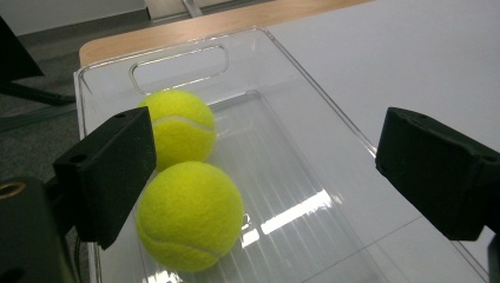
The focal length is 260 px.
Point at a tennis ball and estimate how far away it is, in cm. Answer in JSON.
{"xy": [190, 209], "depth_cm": 13.8}
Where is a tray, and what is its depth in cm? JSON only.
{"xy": [298, 245], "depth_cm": 18.7}
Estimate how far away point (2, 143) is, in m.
1.04
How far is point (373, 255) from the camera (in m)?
0.19
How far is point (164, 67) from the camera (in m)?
0.31
